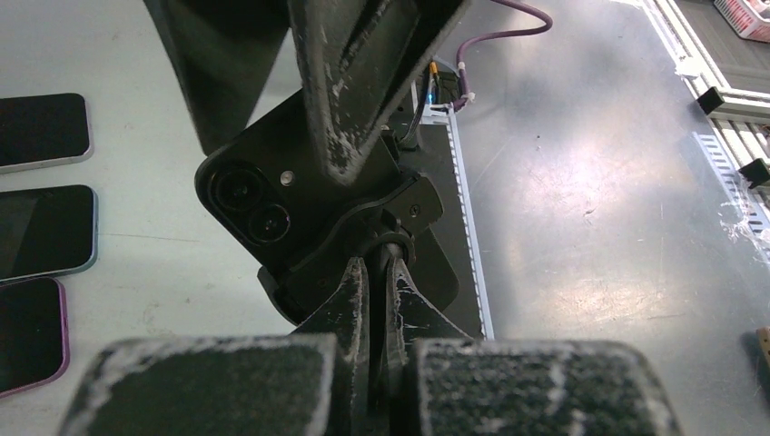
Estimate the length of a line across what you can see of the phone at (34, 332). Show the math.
Physical span ≈ 7.0 cm
Edge pixels: (34, 279), (34, 387)
Span in the image = 387 - 279 = 108 px
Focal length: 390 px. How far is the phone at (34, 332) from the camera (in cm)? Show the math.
Distance = focal length · physical span / span in the image = 390 · 7.0 / 108 = 25.3 cm
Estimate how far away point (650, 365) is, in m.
0.332
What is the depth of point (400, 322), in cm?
8.5
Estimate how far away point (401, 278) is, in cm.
11.8
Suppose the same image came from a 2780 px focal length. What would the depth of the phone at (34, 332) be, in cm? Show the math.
Distance = focal length · physical span / span in the image = 2780 · 7.0 / 108 = 180.2 cm
